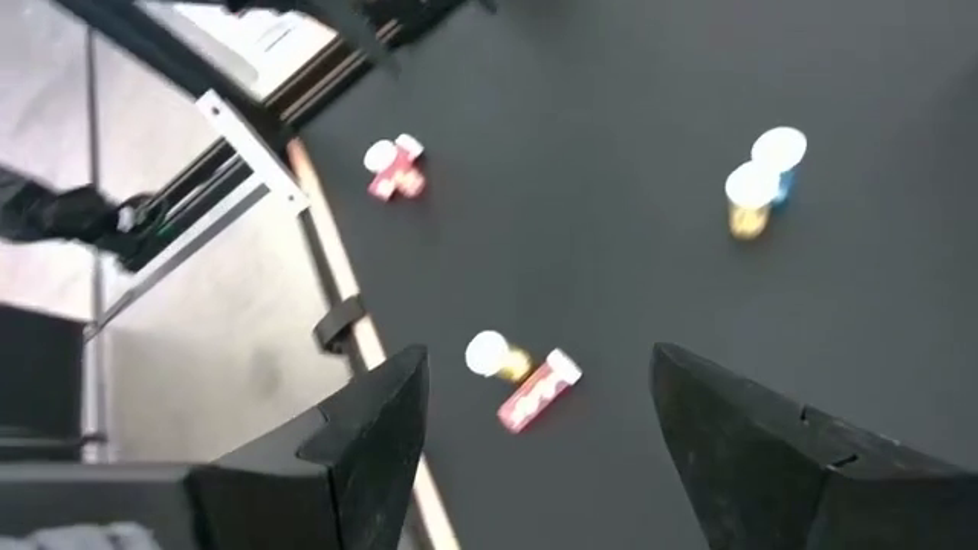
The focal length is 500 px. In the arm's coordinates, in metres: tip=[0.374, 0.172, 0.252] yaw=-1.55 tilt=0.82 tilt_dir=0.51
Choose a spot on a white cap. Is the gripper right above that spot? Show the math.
White cap: at (780, 147)
Where the gripper would land: (680, 424)
Error right in the picture ≈ 0.082 m
Error up in the picture ≈ 0.157 m
Picture right, in the arm's axes = (cos(yaw), sin(yaw)) = (cos(-1.55), sin(-1.55)) = (0.021, -1.000)
Picture up, in the arm's axes = (-sin(yaw), cos(yaw)) = (1.000, 0.021)
Move = error right × picture right + error up × picture up = 0.082 × (0.021, -1.000) + 0.157 × (1.000, 0.021) = (0.159, -0.079) m
Target = tip + move = (0.374, 0.172) + (0.159, -0.079) = (0.533, 0.093) m
Length of the move = √(0.159² + (-0.079)²) = 0.178 m
Lined up (within 0.02 m)? 0.178 ≥ 0.02, so no
